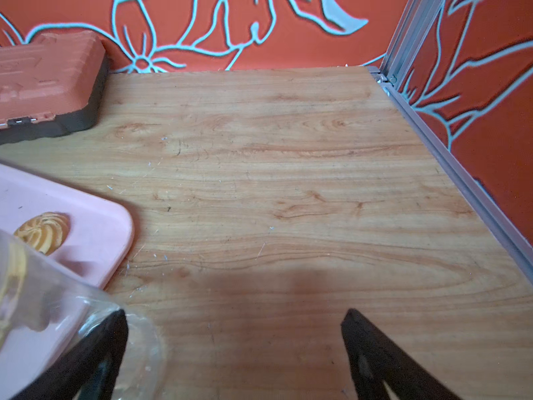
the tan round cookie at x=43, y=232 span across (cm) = 3.3
